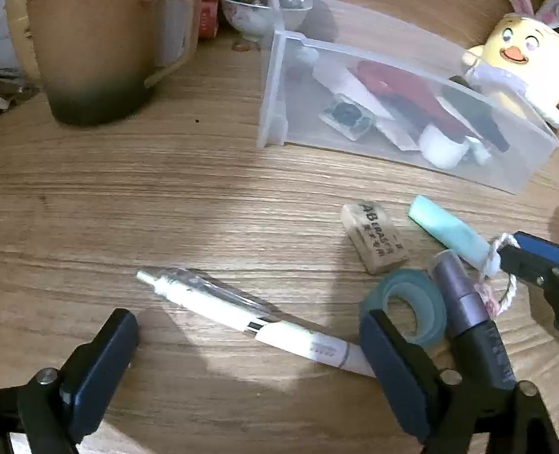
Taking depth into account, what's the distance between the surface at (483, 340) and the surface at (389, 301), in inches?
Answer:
2.1 inches.
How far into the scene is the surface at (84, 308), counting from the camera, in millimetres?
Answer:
112 millimetres.
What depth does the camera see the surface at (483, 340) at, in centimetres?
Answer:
11.5 centimetres.
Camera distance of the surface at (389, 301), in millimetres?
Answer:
144 millimetres.
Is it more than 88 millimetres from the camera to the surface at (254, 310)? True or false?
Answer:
True.
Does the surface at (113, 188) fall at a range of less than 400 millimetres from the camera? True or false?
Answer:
True.
